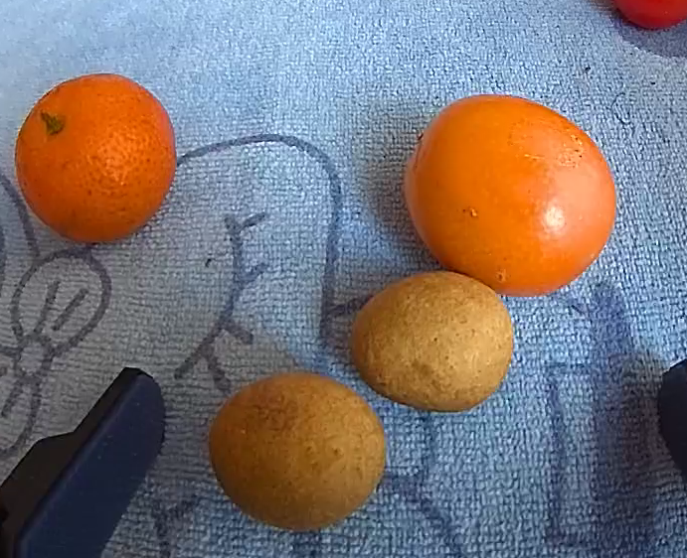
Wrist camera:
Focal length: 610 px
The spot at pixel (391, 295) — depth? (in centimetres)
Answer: 10.6 centimetres or so.
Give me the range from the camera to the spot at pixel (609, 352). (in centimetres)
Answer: I'd estimate 11.2 centimetres.
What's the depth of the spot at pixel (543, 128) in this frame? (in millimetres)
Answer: Around 103 millimetres.
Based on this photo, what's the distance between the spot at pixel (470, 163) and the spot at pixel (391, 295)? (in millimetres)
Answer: I'd say 27 millimetres.
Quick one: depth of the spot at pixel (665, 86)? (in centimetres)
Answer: The spot at pixel (665, 86) sits about 14.0 centimetres away.
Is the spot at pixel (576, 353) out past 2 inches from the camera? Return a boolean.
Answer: True
